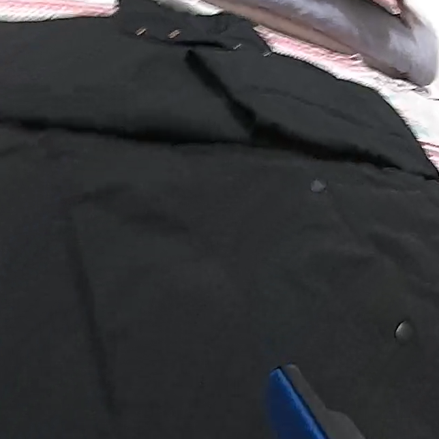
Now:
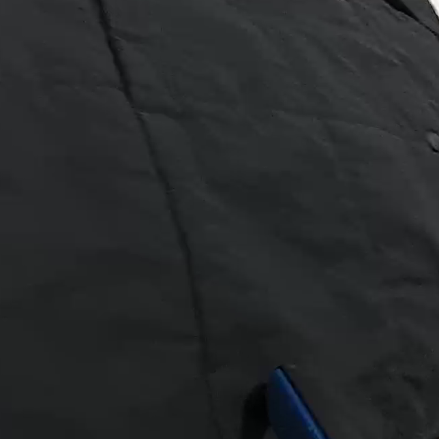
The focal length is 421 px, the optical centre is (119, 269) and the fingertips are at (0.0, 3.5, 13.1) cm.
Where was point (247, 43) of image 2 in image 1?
[215, 312]
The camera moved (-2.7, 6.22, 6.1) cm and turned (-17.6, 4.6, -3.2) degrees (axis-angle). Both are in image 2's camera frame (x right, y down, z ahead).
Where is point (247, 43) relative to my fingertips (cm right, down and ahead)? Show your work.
Same point in image 1: (215, 312)
Lens distortion: too large to triangulate
Estimated depth ≈ 17.8 cm
Right of the camera ≈ 6.3 cm
Down from the camera ≈ -11.1 cm
From the fingertips = (right, down, depth) - fingertips = (6.3, -11.1, 17.8) - (0.0, 3.5, 13.1) = (6.3, -14.6, 4.7) cm
Between the fingers? no
